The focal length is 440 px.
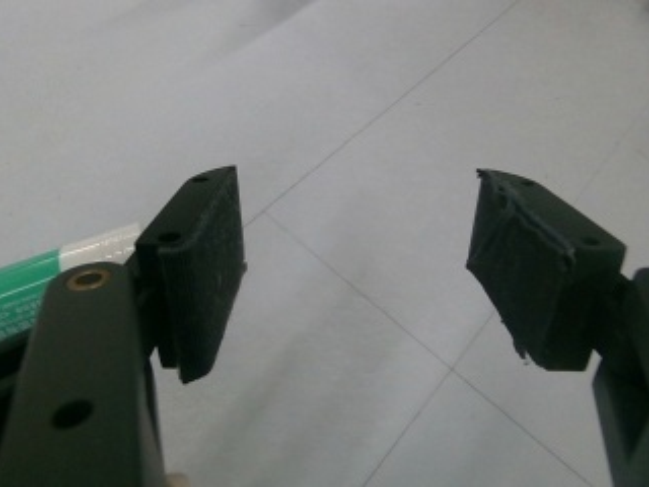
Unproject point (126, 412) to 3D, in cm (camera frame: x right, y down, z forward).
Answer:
(-2.5, 2.1, 5.6)

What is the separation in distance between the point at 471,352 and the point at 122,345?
4.81 inches

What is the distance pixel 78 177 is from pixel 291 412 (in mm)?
129

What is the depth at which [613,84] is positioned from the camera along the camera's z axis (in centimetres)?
22.4

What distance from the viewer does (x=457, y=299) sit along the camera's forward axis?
16.3 centimetres

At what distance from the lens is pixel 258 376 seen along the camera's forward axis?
146 millimetres

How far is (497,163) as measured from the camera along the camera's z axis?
0.194 m

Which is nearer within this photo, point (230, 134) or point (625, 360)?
point (625, 360)

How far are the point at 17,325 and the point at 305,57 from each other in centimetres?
17.3

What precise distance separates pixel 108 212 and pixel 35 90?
8.4cm

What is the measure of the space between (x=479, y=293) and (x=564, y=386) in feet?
0.137

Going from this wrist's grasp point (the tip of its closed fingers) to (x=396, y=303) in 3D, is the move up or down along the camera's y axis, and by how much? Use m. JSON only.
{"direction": "down", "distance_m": 0.026}

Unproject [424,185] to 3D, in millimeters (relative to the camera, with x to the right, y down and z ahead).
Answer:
(43, -25, 187)

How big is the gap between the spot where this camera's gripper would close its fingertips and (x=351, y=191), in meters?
0.079

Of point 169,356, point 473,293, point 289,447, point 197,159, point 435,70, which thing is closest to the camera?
point 169,356

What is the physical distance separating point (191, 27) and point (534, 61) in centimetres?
18.3

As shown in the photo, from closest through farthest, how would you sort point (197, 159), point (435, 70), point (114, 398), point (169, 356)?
point (114, 398), point (169, 356), point (197, 159), point (435, 70)

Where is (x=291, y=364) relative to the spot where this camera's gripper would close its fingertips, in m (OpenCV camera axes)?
(-0.017, 0.045, 0.041)

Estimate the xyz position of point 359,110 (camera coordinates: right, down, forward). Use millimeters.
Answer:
(17, -63, 208)

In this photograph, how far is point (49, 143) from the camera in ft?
0.626

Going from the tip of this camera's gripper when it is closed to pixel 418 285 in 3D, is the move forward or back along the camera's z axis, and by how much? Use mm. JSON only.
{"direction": "forward", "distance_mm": 57}

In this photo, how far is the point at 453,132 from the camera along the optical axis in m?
0.202

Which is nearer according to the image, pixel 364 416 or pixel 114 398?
pixel 114 398

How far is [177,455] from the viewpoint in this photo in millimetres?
133

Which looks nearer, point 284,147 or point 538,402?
point 538,402

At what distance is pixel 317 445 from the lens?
13.6 cm

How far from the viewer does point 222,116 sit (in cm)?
20.3
